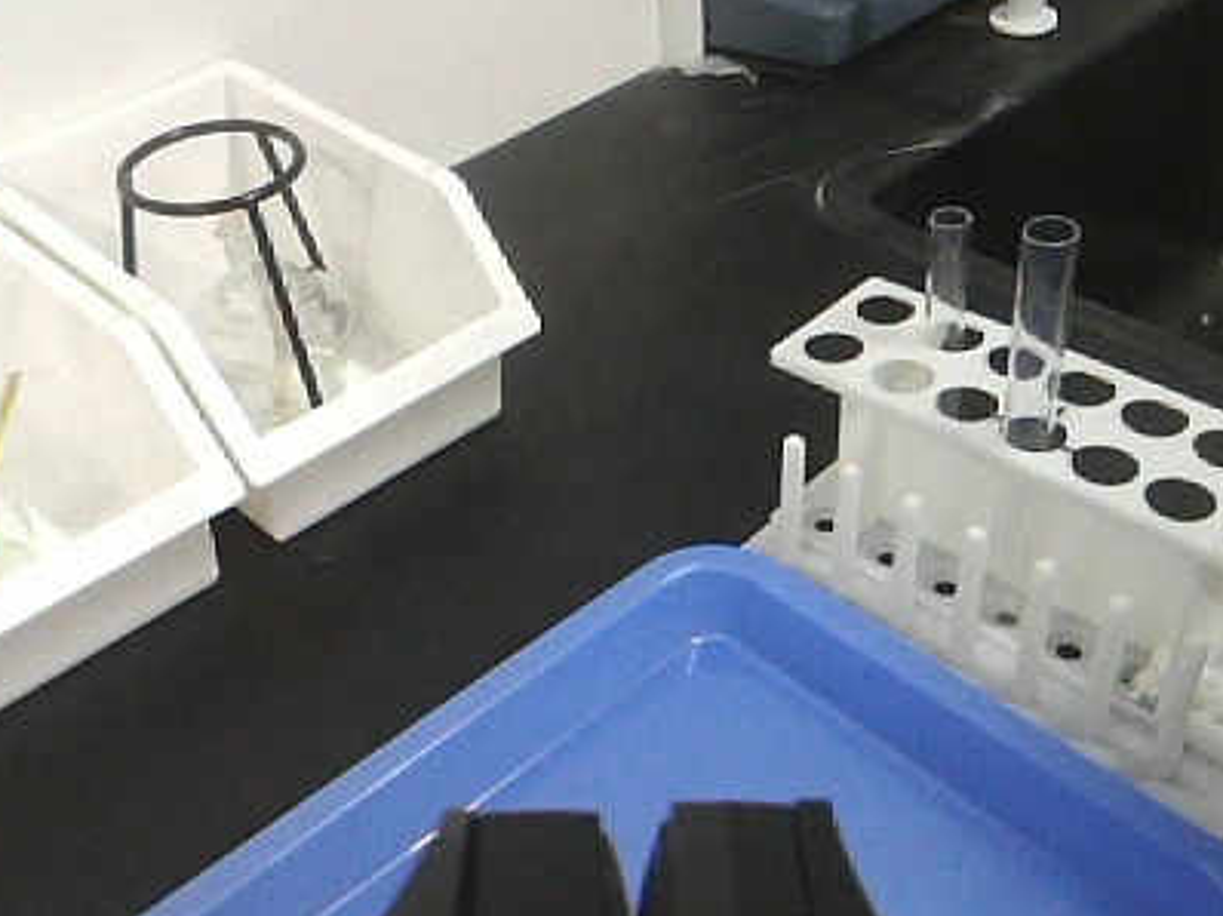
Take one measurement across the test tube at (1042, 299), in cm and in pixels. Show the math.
Actual size ≈ 8.3 cm
Edges: (1025, 446), (1052, 217)
Apparent size = √((1052 − 1025)² + (446 − 217)²) = 231 px
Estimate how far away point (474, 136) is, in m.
0.92
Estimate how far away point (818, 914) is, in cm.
10.3
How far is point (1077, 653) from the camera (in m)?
0.56
